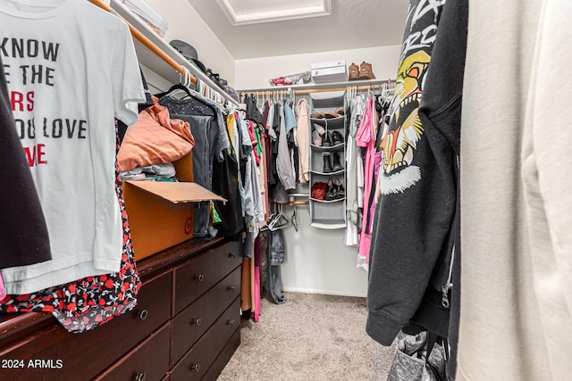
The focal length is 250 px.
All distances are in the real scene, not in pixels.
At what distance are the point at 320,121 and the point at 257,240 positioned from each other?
125cm

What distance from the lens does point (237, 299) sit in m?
1.62

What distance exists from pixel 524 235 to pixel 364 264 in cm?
183

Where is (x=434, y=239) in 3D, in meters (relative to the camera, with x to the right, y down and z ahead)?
(0.27, 0.09, 0.45)

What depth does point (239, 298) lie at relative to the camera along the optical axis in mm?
1646

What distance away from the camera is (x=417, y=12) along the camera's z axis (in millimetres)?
471

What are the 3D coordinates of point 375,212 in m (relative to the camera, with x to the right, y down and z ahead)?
(0.21, 0.05, 0.58)

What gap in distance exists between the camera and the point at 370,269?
0.54 metres

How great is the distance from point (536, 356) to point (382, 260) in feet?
0.74

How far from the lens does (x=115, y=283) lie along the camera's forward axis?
0.65 meters

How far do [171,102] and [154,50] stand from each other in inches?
10.3

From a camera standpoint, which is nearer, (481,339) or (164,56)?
(481,339)

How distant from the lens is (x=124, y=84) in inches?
26.0

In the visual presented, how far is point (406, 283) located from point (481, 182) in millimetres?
228

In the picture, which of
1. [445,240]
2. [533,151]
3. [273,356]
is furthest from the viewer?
[273,356]

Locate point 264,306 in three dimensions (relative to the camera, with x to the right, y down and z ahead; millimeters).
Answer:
(-192, 1060, 2242)

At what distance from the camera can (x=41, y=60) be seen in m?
0.57

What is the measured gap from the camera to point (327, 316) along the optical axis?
2.09 meters

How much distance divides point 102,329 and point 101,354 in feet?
0.22

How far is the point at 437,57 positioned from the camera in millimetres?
394

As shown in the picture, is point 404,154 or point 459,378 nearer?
point 459,378

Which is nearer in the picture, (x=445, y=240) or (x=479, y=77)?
(x=479, y=77)

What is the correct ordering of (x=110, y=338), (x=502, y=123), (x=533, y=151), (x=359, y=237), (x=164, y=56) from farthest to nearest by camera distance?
(x=359, y=237) → (x=164, y=56) → (x=110, y=338) → (x=502, y=123) → (x=533, y=151)
